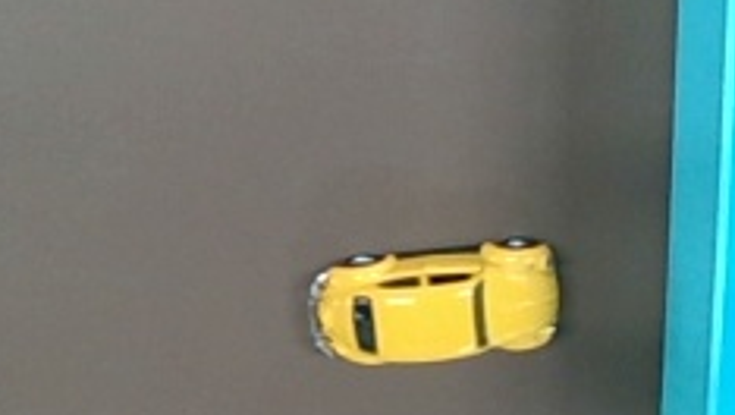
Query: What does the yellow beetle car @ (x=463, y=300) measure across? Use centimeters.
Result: About 4.6 cm
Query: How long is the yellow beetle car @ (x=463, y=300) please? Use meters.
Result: About 0.107 m
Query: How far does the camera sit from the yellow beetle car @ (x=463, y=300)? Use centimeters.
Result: About 51.6 cm
